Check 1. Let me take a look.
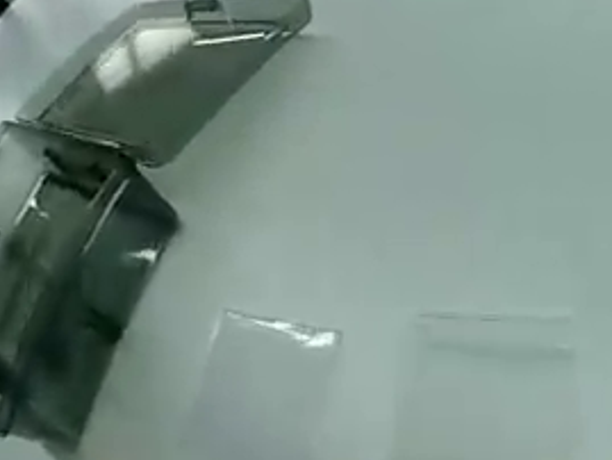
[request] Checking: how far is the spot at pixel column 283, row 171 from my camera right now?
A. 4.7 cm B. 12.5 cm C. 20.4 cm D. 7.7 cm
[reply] C
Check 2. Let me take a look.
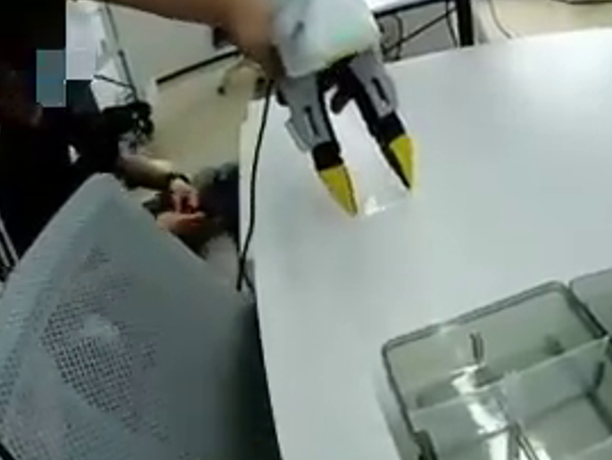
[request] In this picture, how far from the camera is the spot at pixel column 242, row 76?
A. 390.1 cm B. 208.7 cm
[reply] A
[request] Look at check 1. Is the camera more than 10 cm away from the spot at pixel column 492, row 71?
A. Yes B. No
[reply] A
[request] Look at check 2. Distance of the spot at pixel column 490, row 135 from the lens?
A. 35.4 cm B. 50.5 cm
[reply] B
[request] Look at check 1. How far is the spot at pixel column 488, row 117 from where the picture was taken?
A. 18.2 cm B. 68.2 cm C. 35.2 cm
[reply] A
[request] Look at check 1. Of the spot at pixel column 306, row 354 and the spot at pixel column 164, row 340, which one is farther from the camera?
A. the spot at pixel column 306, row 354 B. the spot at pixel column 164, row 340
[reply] B
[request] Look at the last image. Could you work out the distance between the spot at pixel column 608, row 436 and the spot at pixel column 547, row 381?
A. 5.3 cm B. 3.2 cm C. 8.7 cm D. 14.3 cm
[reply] A
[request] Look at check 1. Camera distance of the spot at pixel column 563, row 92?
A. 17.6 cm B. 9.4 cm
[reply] A
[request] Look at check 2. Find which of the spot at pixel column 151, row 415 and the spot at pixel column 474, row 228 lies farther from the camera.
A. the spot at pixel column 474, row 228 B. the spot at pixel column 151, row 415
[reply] A
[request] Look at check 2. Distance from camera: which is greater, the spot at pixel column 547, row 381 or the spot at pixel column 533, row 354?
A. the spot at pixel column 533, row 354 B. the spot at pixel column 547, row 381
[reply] A
